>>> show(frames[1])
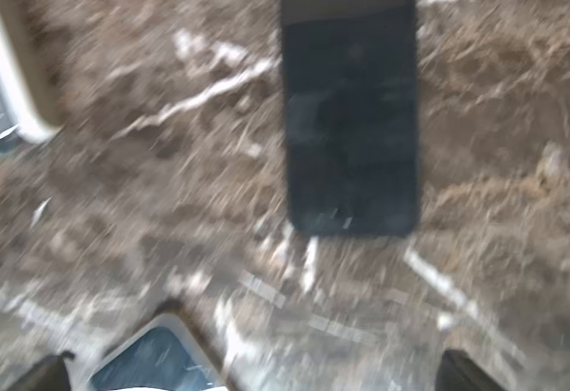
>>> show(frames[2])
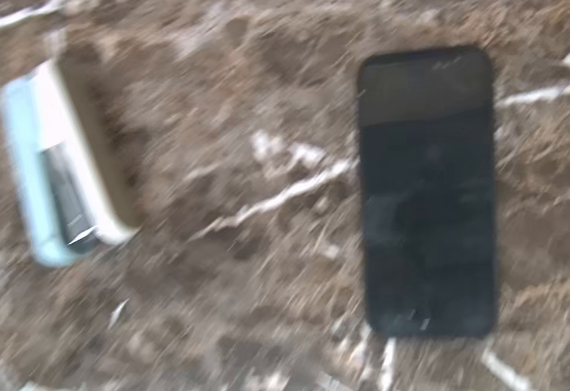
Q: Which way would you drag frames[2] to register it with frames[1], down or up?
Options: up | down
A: up
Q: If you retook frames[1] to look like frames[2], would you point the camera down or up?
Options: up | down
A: up
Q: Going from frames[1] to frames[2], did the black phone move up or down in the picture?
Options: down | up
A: down
